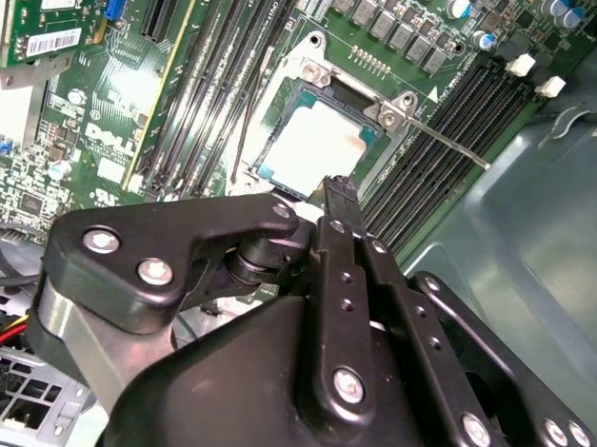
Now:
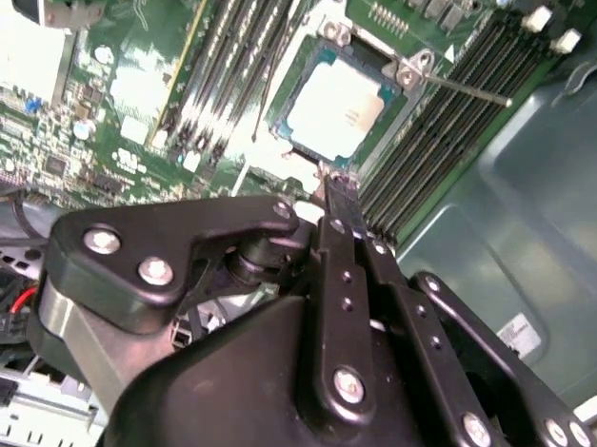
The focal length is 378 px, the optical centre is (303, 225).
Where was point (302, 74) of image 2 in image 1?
[281, 116]
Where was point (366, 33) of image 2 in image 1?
[346, 75]
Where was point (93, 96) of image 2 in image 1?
[68, 137]
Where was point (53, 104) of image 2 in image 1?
[26, 144]
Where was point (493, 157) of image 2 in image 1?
[480, 195]
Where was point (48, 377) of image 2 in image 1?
[23, 423]
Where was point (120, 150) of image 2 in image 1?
[97, 190]
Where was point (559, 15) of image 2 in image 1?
[543, 61]
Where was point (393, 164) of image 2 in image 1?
[377, 202]
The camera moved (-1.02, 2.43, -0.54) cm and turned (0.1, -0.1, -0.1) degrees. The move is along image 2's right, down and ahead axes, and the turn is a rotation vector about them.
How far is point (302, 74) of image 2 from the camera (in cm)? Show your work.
In image 1: (281, 116)
Lens distortion: small
With the camera's turn undone = (281, 116) rotated by (-0.1, 0.1, 0.1) degrees = (282, 117)
Shift in y = 117 - 74 = 43 px
Pixels from centre = 117 - 225 = -108 px
Depth = (focal length * move down - pixels from centre * move ahead) / shift = (378 * 2.43 - (-108) * (-0.54)) / 43 = (918.54 - 58.32) / 43 = 860.22 / 43 = 20.0 cm
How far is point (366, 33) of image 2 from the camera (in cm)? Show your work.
In image 1: (346, 75)
Lens distortion: small
With the camera's turn undone = (346, 75) rotated by (-0.1, 0.1, 0.1) degrees = (347, 76)
Shift in y = 76 - 33 = 43 px
Pixels from centre = 76 - 225 = -149 px
Depth = (focal length * move down - pixels from centre * move ahead) / shift = (378 * 2.43 - (-149) * (-0.54)) / 43 = (918.54 - 80.46) / 43 = 838.08 / 43 = 19.5 cm
